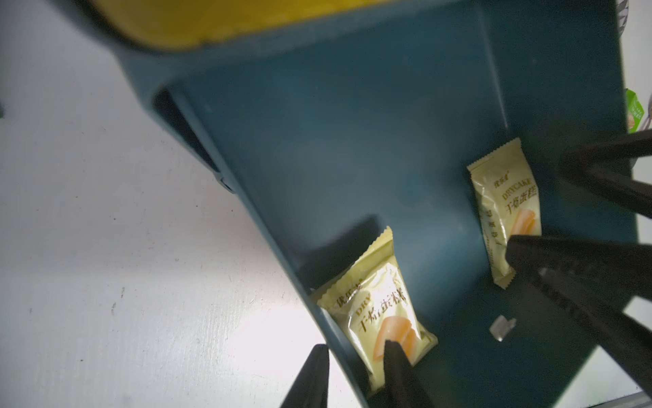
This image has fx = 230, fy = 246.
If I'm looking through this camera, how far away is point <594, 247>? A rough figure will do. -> Somewhere near 0.09 m.
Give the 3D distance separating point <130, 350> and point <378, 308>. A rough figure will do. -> That's roughly 0.17 m.
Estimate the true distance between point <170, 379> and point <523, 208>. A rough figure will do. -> About 0.29 m.
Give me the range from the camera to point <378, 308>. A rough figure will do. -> I'd say 0.13 m.
